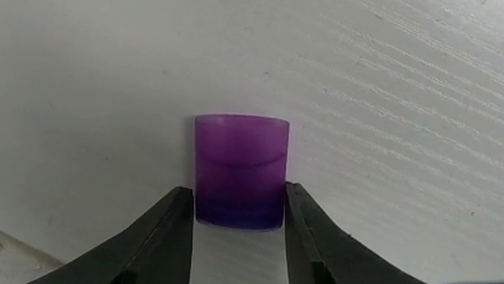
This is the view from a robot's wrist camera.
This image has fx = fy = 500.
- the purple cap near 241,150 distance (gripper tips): 18 mm
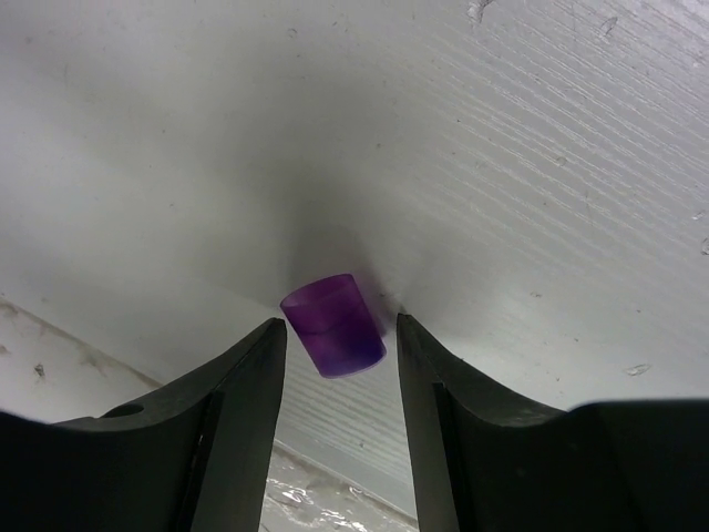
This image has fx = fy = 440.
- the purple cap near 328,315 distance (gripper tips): 8 mm
